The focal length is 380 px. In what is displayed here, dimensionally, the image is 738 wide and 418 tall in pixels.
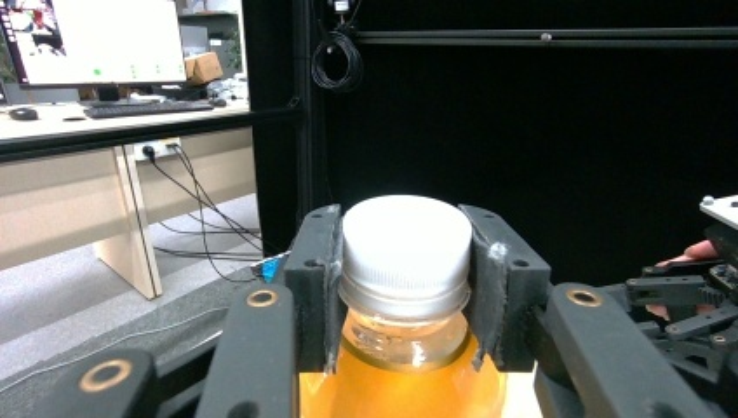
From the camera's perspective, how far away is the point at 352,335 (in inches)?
3.19

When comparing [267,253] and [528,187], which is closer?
[528,187]

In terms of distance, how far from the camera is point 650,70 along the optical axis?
806 millimetres

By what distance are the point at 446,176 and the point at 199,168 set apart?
1023 mm

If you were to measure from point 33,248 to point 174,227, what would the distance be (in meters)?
0.914

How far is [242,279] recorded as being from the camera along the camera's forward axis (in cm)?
174.0

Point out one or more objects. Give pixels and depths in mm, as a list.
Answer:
- white cap (409, 237): 80 mm

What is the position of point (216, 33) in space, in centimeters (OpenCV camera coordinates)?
(-183.5, -211.4, 452.8)

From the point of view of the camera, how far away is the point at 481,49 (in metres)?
0.991

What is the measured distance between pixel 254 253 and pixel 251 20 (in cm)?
114.2

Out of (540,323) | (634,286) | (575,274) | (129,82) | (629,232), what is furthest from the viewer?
(129,82)

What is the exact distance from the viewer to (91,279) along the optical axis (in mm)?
1703

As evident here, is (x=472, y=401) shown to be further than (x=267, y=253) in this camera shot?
No

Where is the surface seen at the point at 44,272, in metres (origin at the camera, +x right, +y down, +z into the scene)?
(-1.502, 0.293, 1.734)

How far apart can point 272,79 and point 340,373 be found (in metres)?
1.304

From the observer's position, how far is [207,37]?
434.0 centimetres

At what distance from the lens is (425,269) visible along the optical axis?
7.5 centimetres

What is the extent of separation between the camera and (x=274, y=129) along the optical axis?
4.400ft
